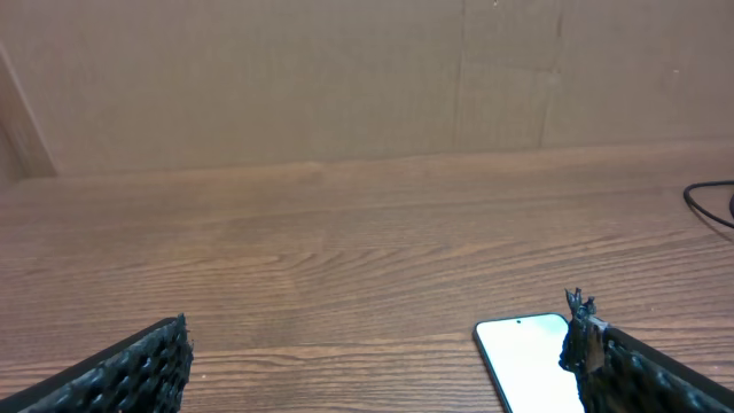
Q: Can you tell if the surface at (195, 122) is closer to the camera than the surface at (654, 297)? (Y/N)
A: N
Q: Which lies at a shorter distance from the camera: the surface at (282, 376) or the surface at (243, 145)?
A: It looks like the surface at (282, 376) is nearer.
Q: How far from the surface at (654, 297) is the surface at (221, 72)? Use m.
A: Somewhere around 0.591 m.
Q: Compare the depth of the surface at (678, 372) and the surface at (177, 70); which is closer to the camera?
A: The surface at (678, 372) is nearer.
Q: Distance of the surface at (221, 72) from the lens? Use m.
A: I'd estimate 0.551 m.
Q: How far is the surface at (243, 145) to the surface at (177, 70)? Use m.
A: My estimate is 0.142 m.
